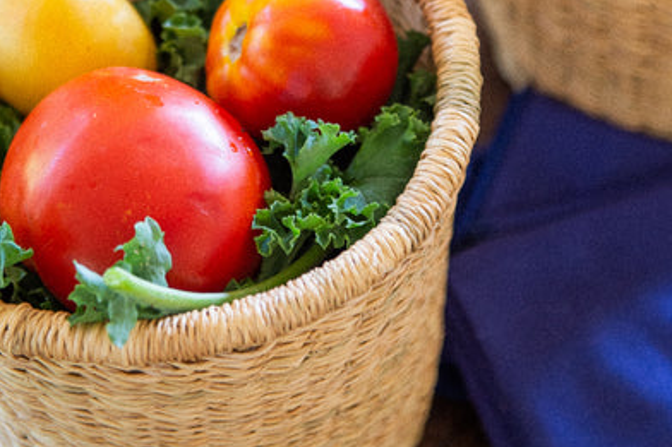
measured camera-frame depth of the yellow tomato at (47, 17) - 0.642 metres.
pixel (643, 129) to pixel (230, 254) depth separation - 0.190 metres.
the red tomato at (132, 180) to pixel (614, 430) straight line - 0.209 metres.
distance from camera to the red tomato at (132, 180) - 0.579 metres.
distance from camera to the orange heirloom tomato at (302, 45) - 0.623 metres.
